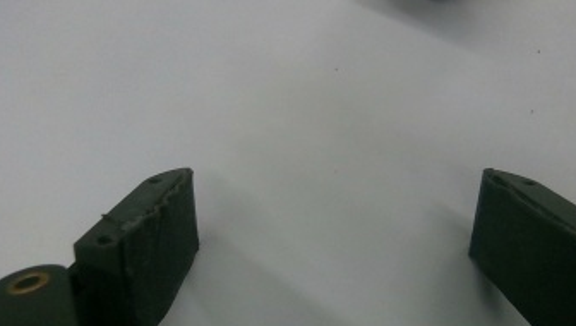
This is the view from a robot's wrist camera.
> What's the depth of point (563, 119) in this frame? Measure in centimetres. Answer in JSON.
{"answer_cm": 12.4}
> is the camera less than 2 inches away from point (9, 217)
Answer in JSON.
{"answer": false}
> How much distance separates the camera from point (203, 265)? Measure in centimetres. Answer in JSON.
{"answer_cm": 10.5}
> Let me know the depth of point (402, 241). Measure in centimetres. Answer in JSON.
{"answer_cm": 10.5}
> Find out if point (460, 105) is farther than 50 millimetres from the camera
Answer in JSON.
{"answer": true}
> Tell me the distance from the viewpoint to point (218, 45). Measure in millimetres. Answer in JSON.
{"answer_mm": 146}
